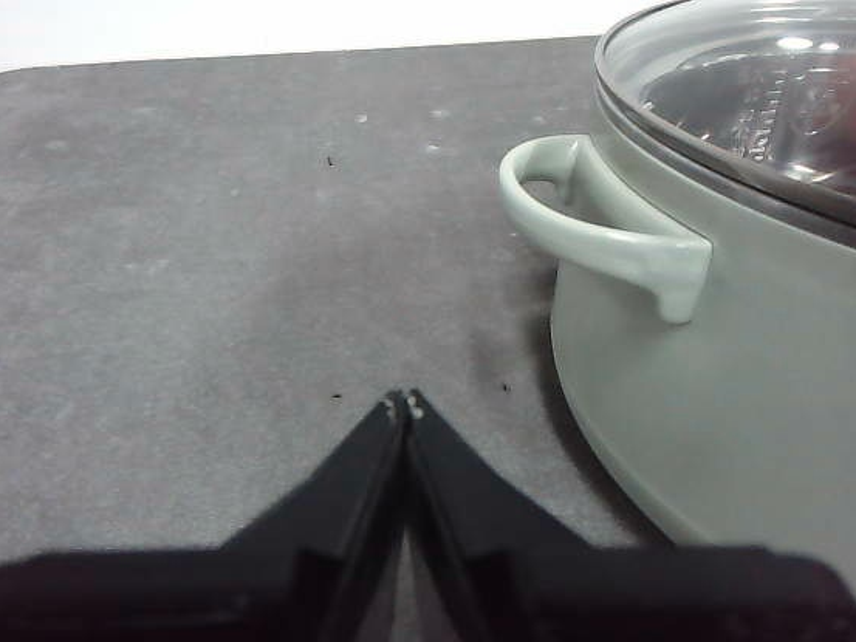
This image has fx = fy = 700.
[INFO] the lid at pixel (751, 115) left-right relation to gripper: right
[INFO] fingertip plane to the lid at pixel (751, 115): 0.19 meters
